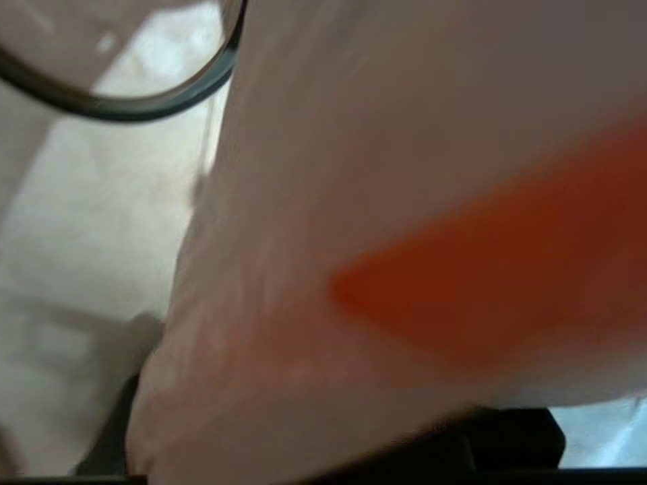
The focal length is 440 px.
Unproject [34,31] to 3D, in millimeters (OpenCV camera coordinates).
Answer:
(-216, -158, 332)

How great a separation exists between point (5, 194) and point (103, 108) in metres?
0.182

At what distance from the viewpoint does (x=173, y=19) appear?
31.0 cm

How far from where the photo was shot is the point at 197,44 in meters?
0.321

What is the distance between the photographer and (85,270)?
0.519 meters

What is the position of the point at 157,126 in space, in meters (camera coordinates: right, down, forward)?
(-0.140, -0.098, 0.374)

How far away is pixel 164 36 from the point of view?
0.320 m

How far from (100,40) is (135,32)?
3.1 cm

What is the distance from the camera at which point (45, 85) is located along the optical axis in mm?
361

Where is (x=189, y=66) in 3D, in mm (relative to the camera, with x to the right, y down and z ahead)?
(-101, -132, 332)

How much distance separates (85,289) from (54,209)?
121 mm

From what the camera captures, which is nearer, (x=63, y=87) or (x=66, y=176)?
(x=63, y=87)

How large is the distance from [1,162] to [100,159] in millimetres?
108

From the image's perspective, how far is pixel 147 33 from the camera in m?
0.320

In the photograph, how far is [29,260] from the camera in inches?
20.41

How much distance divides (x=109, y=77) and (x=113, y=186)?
4.55 inches

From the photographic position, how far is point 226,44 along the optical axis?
0.327 metres

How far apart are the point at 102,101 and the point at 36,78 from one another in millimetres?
54

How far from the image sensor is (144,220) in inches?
17.85
